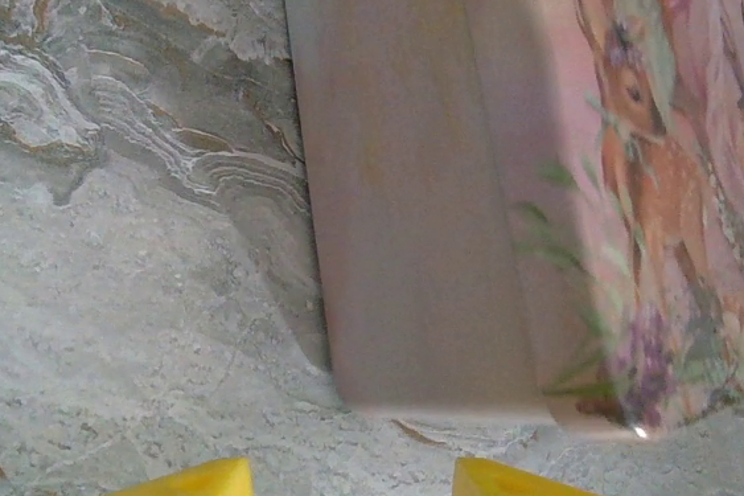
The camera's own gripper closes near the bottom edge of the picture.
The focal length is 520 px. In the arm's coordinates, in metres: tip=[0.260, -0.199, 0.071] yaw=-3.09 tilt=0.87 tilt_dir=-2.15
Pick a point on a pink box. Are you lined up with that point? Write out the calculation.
Pink box: pixel (431, 212)
Going straight down, the gripper lands at: (230, 460)
Error right in the picture ≈ 0.023 m
Error up in the picture ≈ 0.057 m
Picture right, in the arm's axes = (cos(yaw), sin(yaw)) = (cos(-3.09), sin(-3.09)) = (-0.999, -0.052)
Picture up, in the arm's axes = (-sin(yaw), cos(yaw)) = (0.052, -0.999)
Move = error right × picture right + error up × picture up = 0.023 × (-0.999, -0.052) + 0.057 × (0.052, -0.999) = (-0.020, -0.058) m
New position = tip + move = (0.260, -0.199) + (-0.020, -0.058) = (0.240, -0.257) m
Distance to move = √((-0.020)² + (-0.058)²) = 0.061 m
Lined up (within 0.02 m)? 0.061 ≥ 0.02, so no
